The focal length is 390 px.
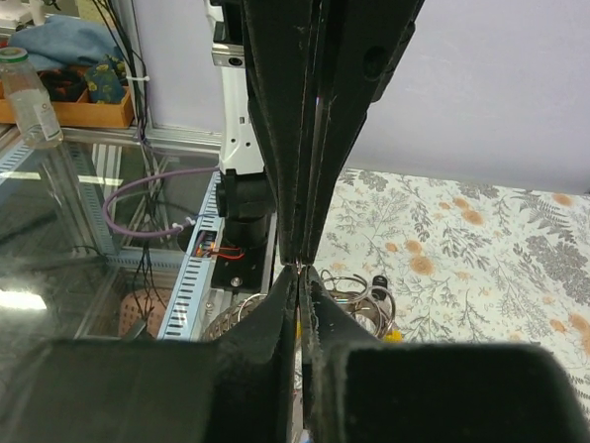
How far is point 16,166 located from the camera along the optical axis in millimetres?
685

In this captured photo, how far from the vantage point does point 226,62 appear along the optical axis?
0.171m

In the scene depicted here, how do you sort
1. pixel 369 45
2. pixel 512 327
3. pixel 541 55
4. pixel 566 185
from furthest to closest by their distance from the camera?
pixel 566 185, pixel 541 55, pixel 512 327, pixel 369 45

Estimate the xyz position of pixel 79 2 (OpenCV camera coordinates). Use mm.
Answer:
(-593, -603, 1071)

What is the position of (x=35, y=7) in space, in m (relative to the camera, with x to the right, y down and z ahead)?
(-0.721, -0.593, 1.082)

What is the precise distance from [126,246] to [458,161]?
684mm

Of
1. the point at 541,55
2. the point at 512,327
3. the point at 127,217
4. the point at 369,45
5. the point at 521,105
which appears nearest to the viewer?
the point at 369,45

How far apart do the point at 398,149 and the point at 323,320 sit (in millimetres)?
788

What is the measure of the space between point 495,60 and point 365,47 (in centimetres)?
71.9

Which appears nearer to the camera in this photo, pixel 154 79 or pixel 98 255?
pixel 98 255

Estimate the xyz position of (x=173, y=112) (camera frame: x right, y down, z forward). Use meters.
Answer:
(-0.249, -0.224, 0.800)

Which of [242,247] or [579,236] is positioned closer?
[242,247]

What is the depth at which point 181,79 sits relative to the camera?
2.465 ft

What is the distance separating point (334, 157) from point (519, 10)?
70.4cm

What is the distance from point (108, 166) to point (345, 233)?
454mm

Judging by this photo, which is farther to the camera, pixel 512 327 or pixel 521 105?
pixel 521 105

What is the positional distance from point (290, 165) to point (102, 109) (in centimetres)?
75.8

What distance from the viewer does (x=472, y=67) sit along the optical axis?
2.309 feet

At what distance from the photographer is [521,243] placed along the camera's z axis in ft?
2.207

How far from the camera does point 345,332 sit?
83 millimetres

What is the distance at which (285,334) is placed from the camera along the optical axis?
8.3 cm

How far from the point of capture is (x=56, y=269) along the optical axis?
21.26 inches

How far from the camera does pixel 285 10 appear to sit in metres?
0.105
